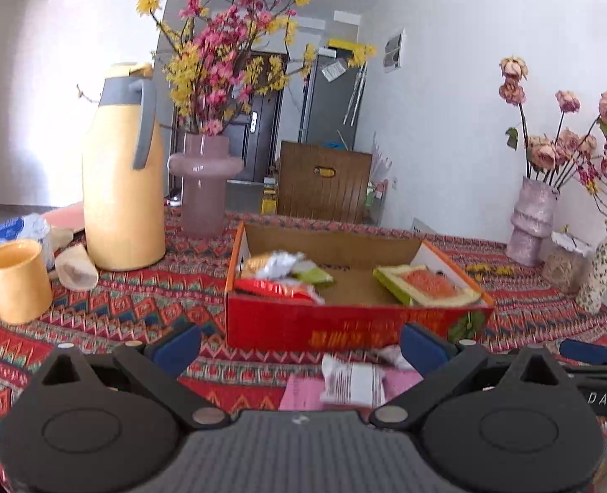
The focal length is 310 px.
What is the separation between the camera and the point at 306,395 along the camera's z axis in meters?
0.249

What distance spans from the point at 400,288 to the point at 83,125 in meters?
3.090

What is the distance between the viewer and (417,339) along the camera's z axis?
117mm

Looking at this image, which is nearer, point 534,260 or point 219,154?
point 219,154

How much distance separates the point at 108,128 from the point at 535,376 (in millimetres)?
487

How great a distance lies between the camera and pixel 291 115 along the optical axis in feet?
14.716

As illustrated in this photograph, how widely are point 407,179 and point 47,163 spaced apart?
3313 millimetres

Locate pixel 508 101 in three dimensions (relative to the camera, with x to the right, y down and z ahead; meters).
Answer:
(0.513, -0.363, 0.595)

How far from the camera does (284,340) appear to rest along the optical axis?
314 millimetres

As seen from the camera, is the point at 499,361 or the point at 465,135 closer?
the point at 499,361

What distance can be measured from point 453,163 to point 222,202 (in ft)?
4.001

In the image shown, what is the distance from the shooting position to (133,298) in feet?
1.189

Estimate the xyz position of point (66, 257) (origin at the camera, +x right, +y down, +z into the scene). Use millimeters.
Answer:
(-342, 16, 356)

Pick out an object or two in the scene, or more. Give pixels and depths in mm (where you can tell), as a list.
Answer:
- yellow mug [12, 283]
- pink flower vase [205, 187]: 556 mm
- orange-and-green packet [426, 283]: 412 mm
- cookie packet [271, 262]: 332 mm
- white packet [353, 383]: 241 mm
- red cardboard box [347, 325]: 312 mm

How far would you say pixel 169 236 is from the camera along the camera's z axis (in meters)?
0.576

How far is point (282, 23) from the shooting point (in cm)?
39.3

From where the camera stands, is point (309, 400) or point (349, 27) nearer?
point (309, 400)

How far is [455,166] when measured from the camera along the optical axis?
1.342 m
